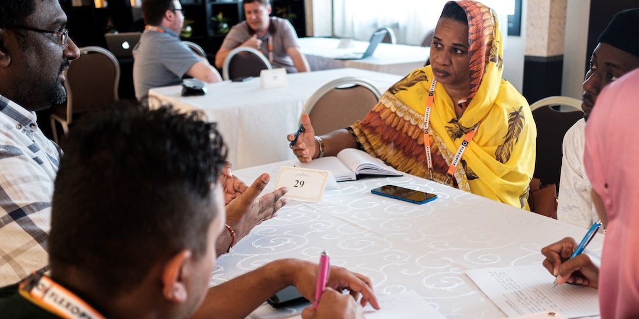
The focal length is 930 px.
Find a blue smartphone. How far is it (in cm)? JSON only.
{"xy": [404, 194], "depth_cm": 210.3}
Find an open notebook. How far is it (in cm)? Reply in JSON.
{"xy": [351, 165], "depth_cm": 229.2}
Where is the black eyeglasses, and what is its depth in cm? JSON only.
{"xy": [57, 32], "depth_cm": 189.1}
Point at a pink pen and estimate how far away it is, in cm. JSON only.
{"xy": [321, 278], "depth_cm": 152.2}
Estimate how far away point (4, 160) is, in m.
1.66
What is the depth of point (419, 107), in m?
2.55
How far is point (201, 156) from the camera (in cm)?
128.5
